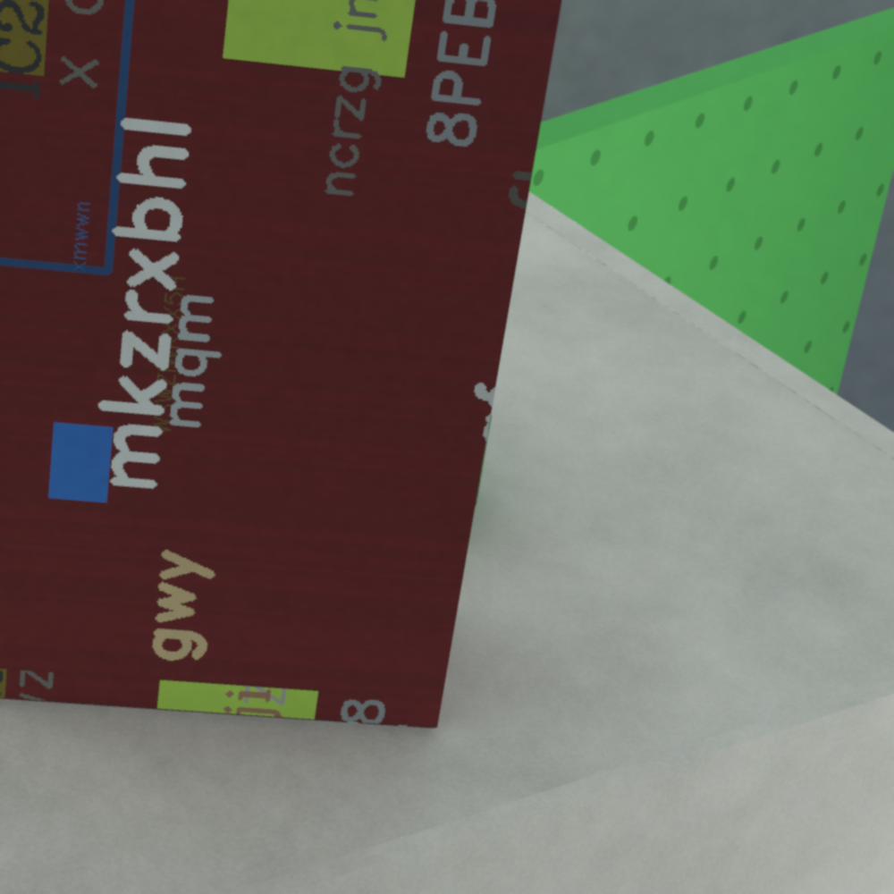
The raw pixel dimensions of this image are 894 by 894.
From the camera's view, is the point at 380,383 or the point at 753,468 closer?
the point at 380,383

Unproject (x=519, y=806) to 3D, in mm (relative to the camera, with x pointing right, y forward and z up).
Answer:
(13, 422, -65)

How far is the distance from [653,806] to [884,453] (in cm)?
15.5

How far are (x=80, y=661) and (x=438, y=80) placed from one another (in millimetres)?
127

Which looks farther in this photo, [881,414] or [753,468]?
[881,414]

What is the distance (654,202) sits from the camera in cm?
117.0

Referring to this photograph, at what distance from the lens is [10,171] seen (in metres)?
0.378

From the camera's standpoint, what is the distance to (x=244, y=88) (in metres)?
0.374

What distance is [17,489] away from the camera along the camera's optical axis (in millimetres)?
407

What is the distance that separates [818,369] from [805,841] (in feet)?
3.132

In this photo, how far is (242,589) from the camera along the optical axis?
42.0 centimetres

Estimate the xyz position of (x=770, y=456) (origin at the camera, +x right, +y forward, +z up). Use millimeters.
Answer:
(77, 556, -2)

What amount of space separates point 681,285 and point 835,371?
0.240m

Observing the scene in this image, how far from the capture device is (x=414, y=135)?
0.380 meters

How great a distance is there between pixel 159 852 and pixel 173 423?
0.240 feet

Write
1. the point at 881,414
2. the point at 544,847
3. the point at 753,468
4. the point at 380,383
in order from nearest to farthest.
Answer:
the point at 380,383
the point at 544,847
the point at 753,468
the point at 881,414

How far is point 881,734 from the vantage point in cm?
47.7

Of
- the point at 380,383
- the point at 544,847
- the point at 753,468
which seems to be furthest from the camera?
the point at 753,468

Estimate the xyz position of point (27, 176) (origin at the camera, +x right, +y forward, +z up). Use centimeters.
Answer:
(-6.8, 37.8, 4.4)

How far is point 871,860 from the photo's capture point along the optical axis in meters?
0.499

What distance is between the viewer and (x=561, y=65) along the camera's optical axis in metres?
2.932

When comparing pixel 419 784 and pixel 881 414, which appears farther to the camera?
pixel 881 414

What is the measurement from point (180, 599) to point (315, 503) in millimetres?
31
